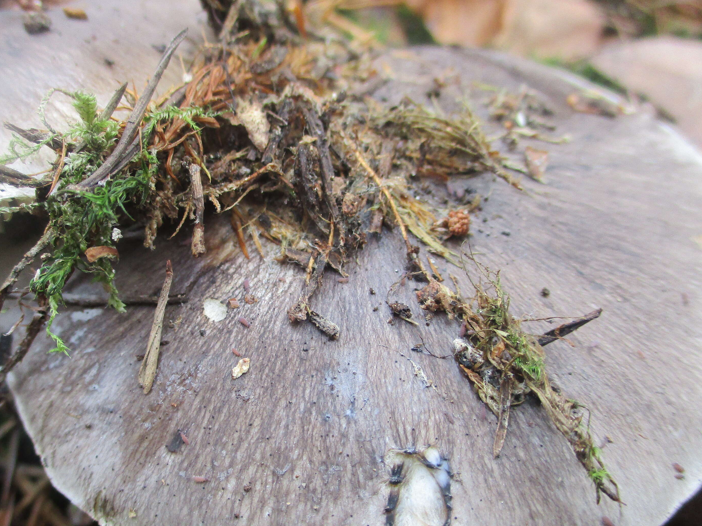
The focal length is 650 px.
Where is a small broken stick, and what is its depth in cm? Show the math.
Pixel: (156, 336)
Opposite edges: (143, 394), (170, 260)
Span in the image = sqrt((170 - 143)^2 + (394 - 260)^2) = 137 px
Real span: about 1.8 cm
Distance from the camera = focal length * real span / span in the image = 650 * 1.8 / 137 = 8.5 cm
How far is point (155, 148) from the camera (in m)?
0.084
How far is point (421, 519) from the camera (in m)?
0.076
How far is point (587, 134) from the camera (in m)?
0.112
